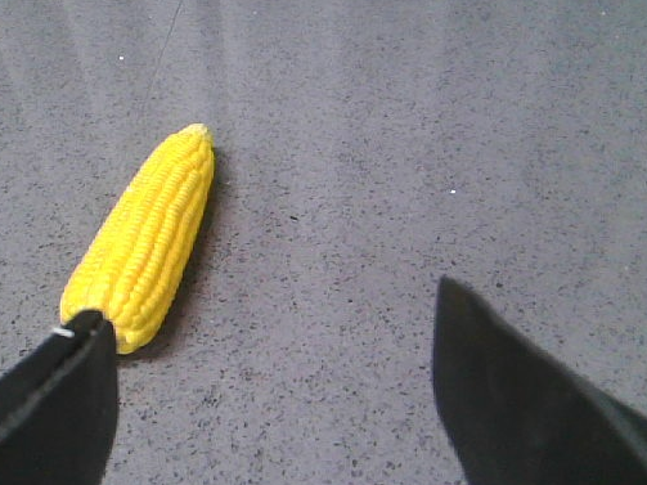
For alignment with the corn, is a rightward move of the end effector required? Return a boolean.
False

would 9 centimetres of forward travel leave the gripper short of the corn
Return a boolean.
True

